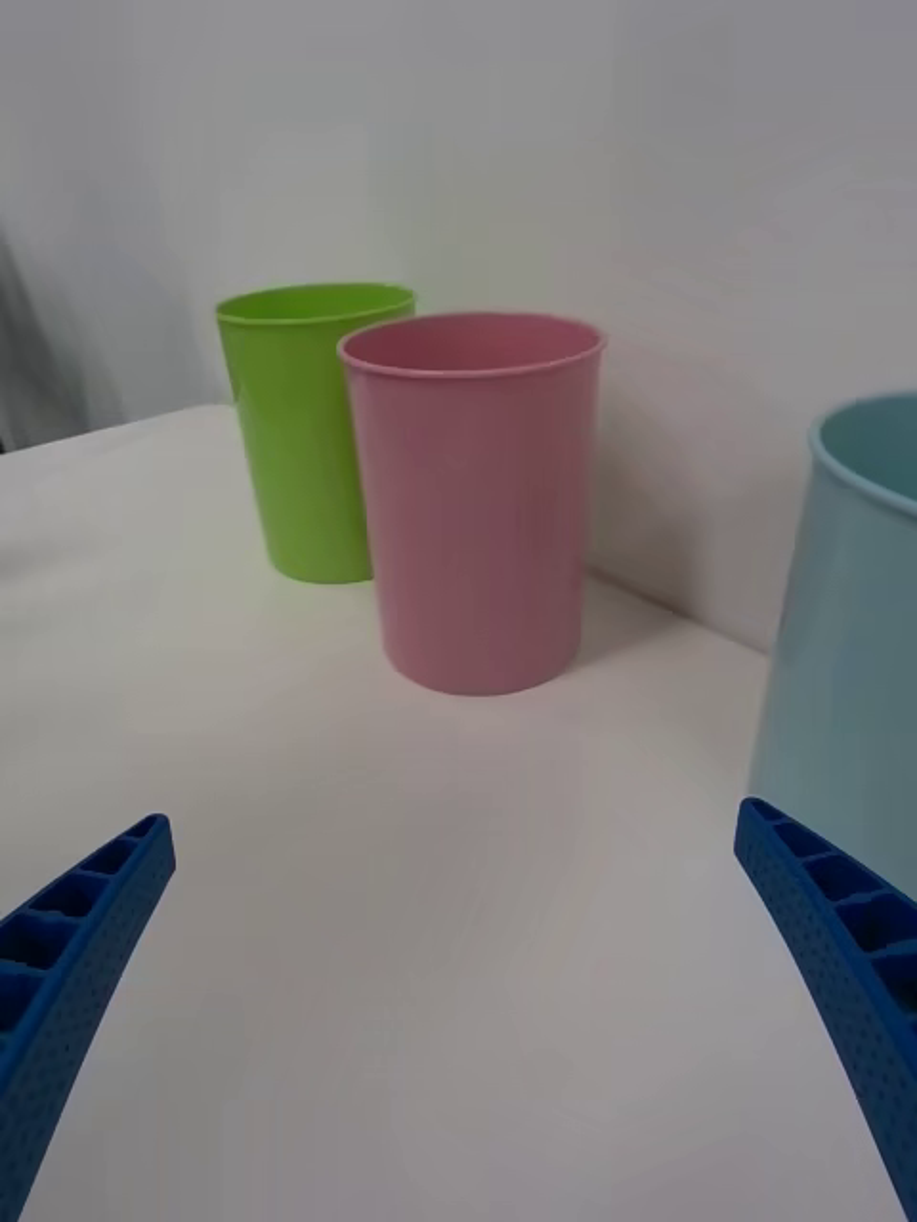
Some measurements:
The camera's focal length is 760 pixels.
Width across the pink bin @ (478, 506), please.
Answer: Approx. 144mm.
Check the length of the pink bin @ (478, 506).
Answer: Approx. 266mm.
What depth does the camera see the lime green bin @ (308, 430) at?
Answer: Approx. 583mm.
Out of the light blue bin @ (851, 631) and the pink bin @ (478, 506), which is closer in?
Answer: The light blue bin.
